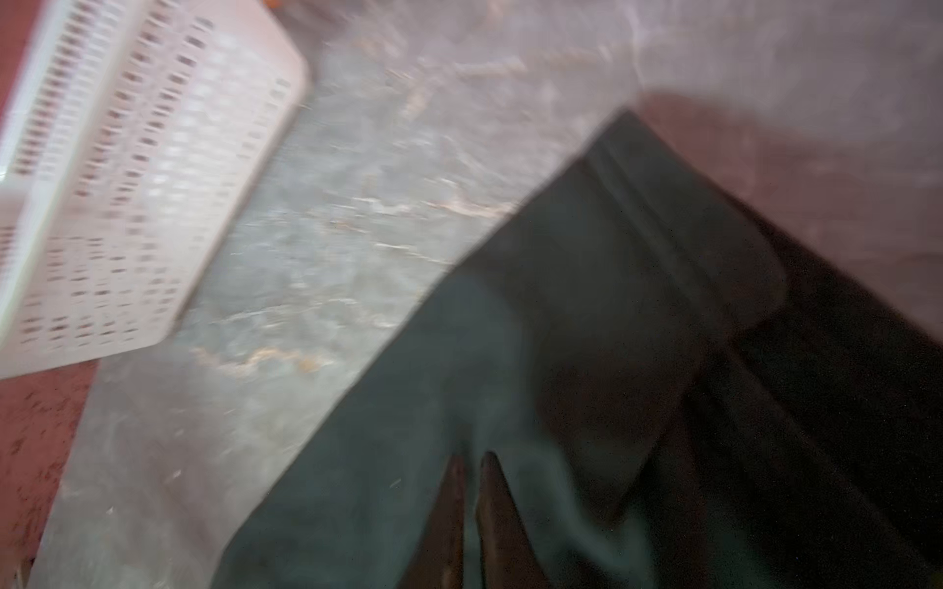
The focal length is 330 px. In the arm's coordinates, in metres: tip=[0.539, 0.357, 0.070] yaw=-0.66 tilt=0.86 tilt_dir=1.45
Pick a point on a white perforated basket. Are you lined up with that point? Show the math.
White perforated basket: at (152, 103)
Going straight down, the gripper lands at: (526, 442)
Gap right in the picture ~ -0.185 m
Gap up in the picture ~ 0.169 m
Picture right, in the arm's axes = (cos(yaw), sin(yaw)) = (cos(-0.66), sin(-0.66)) = (0.790, -0.613)
Picture up, in the arm's axes = (-sin(yaw), cos(yaw)) = (0.613, 0.790)
Move = gap right * picture right + gap up * picture up = -0.185 * (0.790, -0.613) + 0.169 * (0.613, 0.790) = (-0.043, 0.247) m
Target = tip + move = (0.539, 0.357) + (-0.043, 0.247) = (0.496, 0.604) m
Length of the move = sqrt((-0.043)**2 + 0.247**2) = 0.251 m
Lined up (within 0.02 m)? 0.251 >= 0.02, so no
